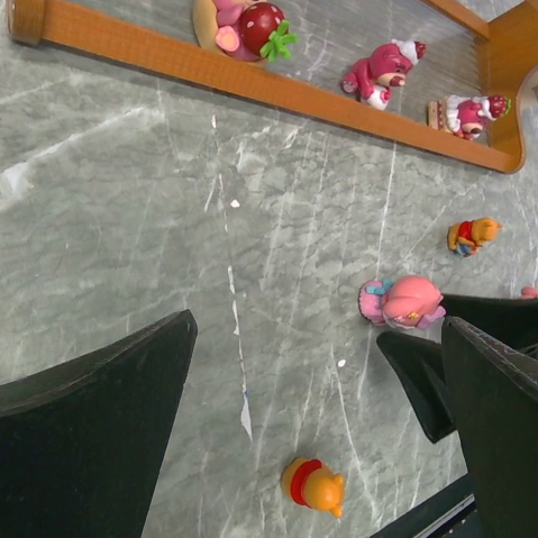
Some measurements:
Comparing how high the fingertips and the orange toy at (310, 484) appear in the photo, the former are higher.
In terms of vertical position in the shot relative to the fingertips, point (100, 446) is further down.
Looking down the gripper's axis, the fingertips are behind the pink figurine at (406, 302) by 108 millimetres.
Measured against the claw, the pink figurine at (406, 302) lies right.
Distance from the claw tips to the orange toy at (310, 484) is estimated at 162 millimetres.
